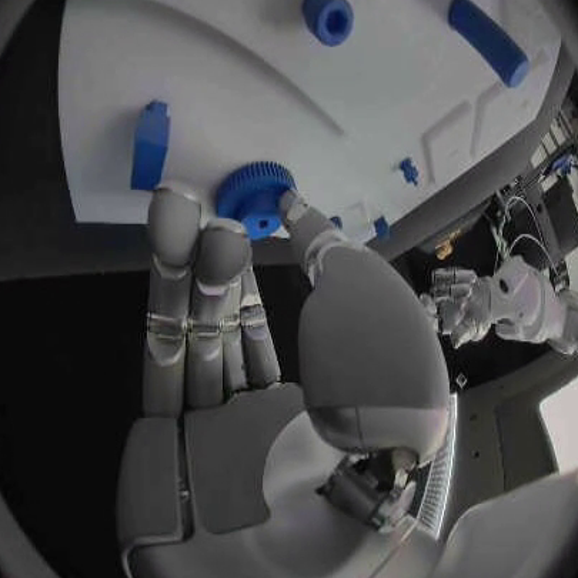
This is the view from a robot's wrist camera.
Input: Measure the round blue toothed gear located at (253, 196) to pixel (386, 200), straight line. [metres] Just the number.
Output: 0.177
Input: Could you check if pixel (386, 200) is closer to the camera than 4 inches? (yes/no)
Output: no
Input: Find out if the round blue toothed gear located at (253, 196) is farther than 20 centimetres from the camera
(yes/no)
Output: no
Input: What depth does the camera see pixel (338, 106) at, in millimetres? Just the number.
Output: 79
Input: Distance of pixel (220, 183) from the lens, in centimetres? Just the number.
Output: 11.5
